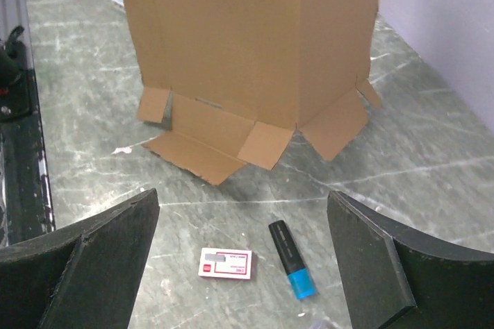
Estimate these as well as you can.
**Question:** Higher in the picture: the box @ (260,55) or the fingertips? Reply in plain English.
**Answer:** In the picture, the box @ (260,55) appears higher than the fingertips.

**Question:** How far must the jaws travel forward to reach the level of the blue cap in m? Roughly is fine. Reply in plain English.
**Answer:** Only counting the approach direction, the blue cap is forward of the fingertip plane by 0.04 metres.

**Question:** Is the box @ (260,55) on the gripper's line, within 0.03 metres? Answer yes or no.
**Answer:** No.

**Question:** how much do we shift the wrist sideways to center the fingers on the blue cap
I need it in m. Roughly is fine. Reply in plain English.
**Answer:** Measured sideways from the fingers, the position of the blue cap is 0.07 metres right.

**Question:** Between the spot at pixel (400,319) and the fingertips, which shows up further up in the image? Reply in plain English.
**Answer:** The fingertips are further up in the image.

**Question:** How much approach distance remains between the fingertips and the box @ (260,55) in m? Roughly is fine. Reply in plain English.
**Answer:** Along the tool axis, the box @ (260,55) sits beyond the tool tip by 0.23 metres.

